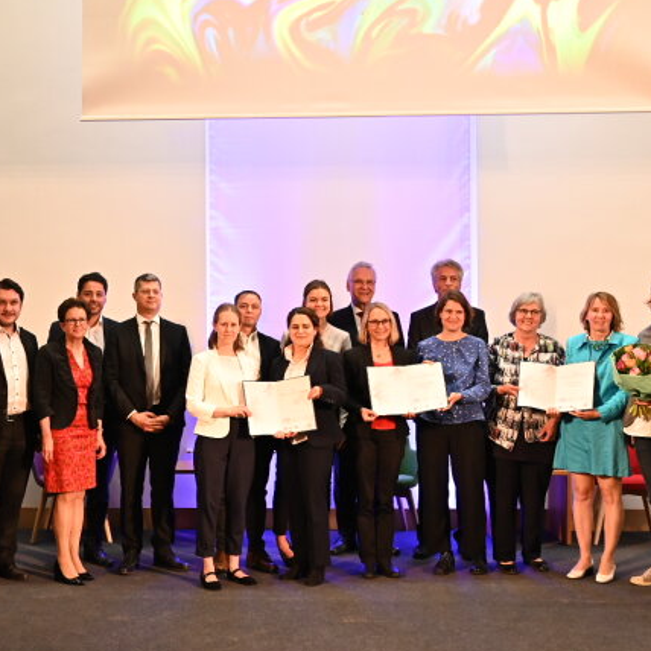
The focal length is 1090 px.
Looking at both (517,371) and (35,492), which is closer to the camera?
(517,371)

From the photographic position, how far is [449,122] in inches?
277

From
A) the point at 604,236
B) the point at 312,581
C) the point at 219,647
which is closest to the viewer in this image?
the point at 219,647

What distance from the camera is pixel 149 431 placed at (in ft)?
18.3

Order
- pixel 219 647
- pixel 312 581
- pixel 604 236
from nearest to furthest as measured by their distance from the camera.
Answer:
pixel 219 647, pixel 312 581, pixel 604 236

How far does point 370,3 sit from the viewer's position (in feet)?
19.9

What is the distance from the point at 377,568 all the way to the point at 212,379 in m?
1.28

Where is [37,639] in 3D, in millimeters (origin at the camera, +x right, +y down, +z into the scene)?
(-1155, 1259, 4405)

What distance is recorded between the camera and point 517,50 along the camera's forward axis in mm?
6021

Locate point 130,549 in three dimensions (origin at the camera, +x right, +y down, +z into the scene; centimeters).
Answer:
(-101, 116, 564)

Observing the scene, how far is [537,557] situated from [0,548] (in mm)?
2760

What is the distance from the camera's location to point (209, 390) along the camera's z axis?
17.6 feet

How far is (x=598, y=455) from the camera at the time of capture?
5.35 m

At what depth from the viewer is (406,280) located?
7.02 m

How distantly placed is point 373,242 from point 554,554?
7.47 feet

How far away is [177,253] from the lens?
706 cm

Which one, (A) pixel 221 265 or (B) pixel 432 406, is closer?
(B) pixel 432 406

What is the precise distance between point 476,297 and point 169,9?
102 inches

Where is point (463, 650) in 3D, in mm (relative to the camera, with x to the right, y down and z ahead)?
(542, 1278, 4295)

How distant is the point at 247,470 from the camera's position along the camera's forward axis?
5422mm

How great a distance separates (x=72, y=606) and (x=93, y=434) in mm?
874

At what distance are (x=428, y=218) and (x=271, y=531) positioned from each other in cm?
225

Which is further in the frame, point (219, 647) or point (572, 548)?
point (572, 548)
